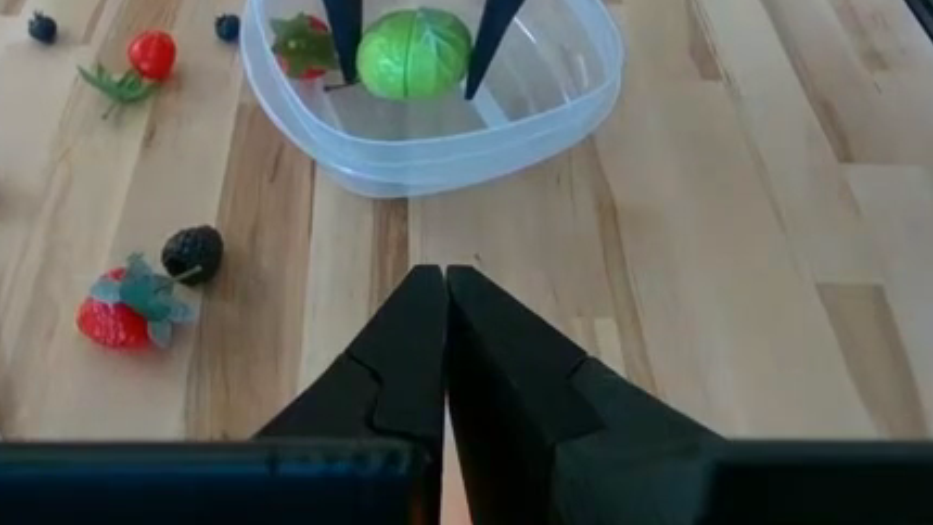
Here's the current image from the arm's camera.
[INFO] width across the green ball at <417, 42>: 0.047m.
